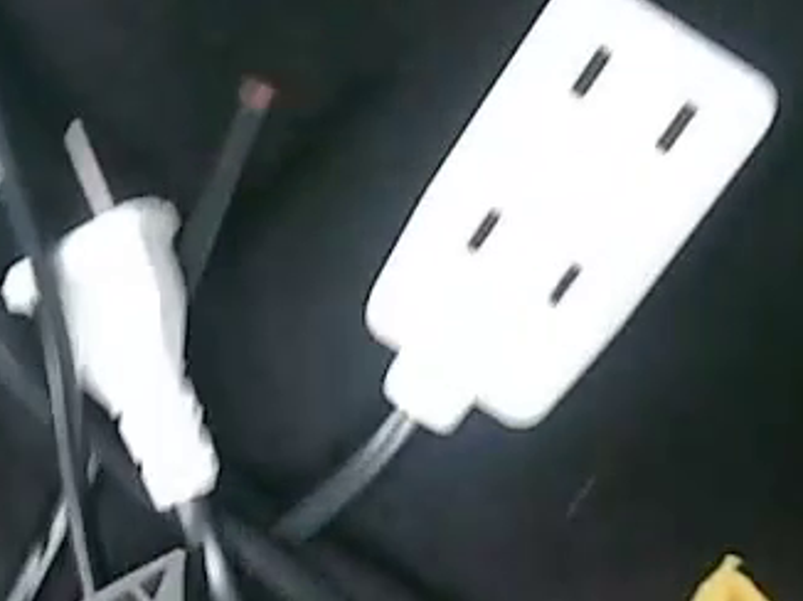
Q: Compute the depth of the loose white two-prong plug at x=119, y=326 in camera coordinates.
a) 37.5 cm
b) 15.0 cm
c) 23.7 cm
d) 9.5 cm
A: b
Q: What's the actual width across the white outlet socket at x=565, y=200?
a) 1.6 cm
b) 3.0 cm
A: b
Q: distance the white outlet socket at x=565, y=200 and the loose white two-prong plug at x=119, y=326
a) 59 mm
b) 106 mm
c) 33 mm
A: a
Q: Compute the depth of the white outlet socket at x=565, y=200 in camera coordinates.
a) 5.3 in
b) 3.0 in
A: a
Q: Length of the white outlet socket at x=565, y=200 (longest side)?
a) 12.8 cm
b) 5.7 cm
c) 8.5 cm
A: b
